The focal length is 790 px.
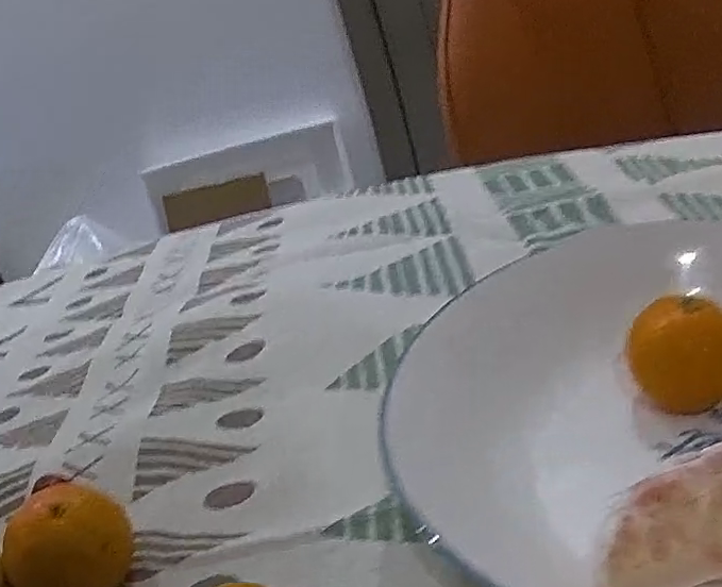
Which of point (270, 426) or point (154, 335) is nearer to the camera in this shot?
point (270, 426)

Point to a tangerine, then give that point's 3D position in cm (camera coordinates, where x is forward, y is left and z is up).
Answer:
(685,352), at (23.1, -10.0, -1.5)

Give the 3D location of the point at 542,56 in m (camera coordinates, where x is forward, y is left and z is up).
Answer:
(0.706, -0.171, 0.223)

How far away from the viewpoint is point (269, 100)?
5.606ft

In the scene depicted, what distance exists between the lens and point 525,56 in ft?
2.299

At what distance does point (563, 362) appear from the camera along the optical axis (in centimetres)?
26.7

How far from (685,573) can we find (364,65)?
159.4 cm

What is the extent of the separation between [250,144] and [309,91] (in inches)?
6.85

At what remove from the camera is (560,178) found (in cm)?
47.2

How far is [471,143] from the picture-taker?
0.677 m

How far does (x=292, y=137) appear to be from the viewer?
1.715 meters

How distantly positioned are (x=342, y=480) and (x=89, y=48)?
164.9cm

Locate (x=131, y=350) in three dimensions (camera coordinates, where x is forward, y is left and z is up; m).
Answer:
(0.380, 0.113, -0.027)

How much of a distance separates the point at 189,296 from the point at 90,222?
1.369 metres

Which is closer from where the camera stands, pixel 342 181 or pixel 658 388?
pixel 658 388

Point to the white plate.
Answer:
(479, 412)

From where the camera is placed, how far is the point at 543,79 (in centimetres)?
70.4

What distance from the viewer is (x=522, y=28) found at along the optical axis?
2.309 ft

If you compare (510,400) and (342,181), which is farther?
(342,181)
